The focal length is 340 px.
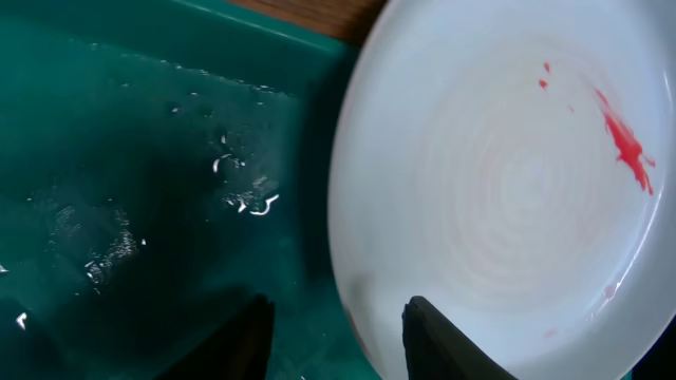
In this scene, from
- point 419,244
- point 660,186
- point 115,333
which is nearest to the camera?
point 115,333

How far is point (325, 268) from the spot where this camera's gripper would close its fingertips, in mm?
25

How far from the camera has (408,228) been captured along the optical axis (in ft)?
0.372

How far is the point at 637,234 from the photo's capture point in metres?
0.164

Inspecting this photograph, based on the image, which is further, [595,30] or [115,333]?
[595,30]

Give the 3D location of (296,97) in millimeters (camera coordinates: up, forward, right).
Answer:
(31, 113, -14)

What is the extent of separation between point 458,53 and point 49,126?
12.1 cm

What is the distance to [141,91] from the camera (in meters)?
0.096

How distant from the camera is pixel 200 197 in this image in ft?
0.337

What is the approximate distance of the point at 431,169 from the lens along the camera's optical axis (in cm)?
11.3

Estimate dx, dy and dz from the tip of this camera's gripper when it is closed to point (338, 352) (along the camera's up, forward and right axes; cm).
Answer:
(-2.3, 2.6, 0.0)

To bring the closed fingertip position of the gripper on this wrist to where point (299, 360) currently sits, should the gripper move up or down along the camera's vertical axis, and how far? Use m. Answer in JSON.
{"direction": "down", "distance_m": 0.024}

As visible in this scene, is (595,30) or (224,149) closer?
(224,149)

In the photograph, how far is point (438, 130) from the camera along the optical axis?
112mm

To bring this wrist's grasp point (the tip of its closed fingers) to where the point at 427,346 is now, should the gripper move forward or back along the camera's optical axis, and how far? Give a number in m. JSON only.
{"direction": "back", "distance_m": 0.021}

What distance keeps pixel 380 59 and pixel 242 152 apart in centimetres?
5.1

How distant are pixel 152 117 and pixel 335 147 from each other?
5.3 centimetres

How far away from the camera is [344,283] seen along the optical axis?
104 mm

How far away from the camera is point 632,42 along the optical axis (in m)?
0.140

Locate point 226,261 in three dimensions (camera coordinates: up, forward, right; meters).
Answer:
(-0.022, 0.106, -0.035)

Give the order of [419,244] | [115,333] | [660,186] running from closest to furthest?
[115,333] → [419,244] → [660,186]

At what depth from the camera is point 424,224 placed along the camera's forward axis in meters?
0.116

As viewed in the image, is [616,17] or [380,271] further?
[616,17]

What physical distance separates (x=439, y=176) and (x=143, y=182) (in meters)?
0.091

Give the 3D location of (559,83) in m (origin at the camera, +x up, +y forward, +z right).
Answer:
(0.041, 0.129, 0.084)

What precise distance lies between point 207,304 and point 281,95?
69 mm

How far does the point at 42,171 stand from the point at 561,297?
0.644 feet
